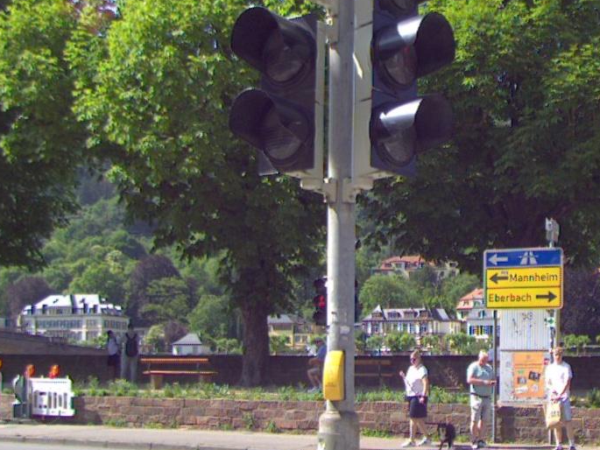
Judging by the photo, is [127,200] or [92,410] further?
[127,200]

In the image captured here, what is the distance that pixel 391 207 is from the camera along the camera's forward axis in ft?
70.9

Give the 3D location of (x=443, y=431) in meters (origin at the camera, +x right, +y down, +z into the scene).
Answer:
(2.54, 3.49, 14.83)

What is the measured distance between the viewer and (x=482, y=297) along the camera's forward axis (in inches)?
648

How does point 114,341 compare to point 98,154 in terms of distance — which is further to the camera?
point 114,341

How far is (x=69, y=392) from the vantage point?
20.6 metres

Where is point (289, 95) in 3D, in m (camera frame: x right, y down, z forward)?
(-0.03, -0.44, 3.21)

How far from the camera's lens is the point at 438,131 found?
126 inches

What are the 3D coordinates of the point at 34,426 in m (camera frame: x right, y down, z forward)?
(-5.37, 3.96, 17.82)

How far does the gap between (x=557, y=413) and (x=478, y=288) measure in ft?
9.59

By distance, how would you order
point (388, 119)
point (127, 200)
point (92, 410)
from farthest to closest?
point (127, 200) > point (92, 410) > point (388, 119)

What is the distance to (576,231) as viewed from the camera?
23.3m

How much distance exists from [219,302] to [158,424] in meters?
6.59

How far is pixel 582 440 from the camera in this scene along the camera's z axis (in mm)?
14676

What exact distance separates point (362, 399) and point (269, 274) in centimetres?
894

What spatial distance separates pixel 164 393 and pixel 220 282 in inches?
229

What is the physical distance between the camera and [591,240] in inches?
955

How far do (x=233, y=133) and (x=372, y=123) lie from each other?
504 millimetres

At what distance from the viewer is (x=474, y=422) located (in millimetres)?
15307

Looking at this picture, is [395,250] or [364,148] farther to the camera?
[395,250]

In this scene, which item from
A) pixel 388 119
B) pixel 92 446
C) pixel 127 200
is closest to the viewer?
pixel 388 119

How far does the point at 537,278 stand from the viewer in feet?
52.3

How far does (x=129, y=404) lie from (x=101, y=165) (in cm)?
551
